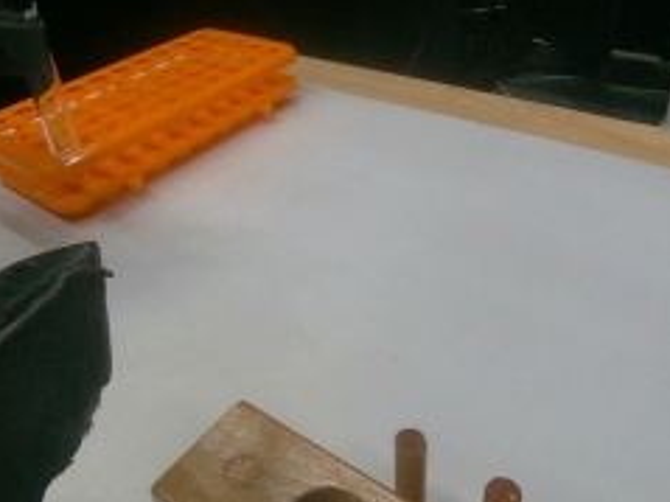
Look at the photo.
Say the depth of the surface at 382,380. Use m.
0.288 metres
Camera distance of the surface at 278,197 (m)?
0.419 metres
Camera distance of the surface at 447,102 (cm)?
55.1 centimetres
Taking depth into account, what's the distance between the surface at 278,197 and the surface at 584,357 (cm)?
22.2 centimetres
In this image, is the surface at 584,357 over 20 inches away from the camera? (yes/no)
no
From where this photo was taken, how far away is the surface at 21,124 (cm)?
43.8 centimetres
